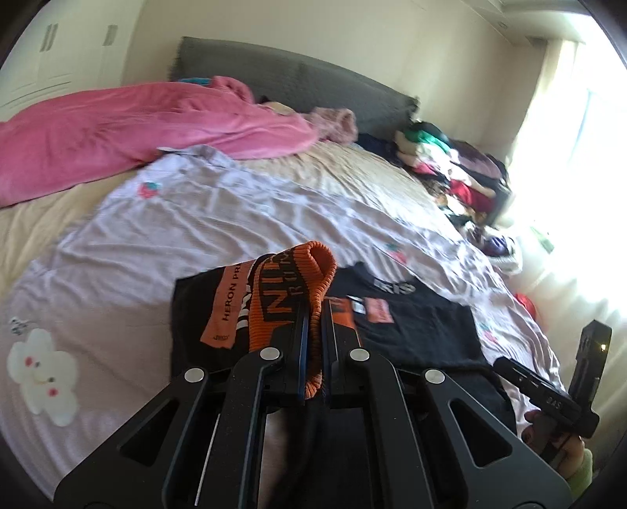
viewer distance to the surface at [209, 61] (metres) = 1.39
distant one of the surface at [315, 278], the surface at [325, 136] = surface at [325, 136]
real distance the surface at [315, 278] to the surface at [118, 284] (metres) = 0.29
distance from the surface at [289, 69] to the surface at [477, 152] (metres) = 1.71
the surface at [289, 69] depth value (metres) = 1.55
